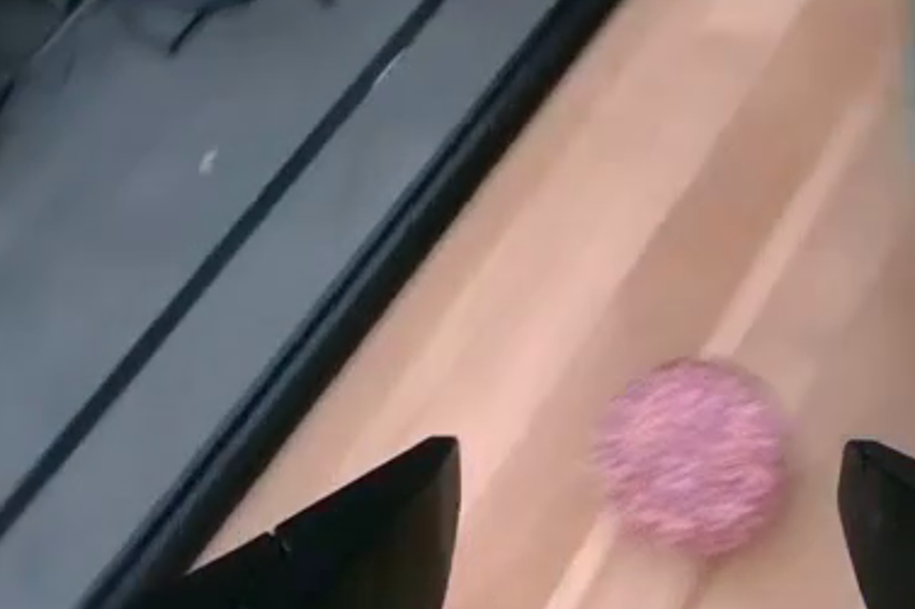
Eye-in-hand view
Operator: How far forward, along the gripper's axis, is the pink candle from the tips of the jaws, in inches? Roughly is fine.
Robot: The pink candle is 5 in ahead.
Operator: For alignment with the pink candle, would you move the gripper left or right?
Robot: For the pink candle, it's right.
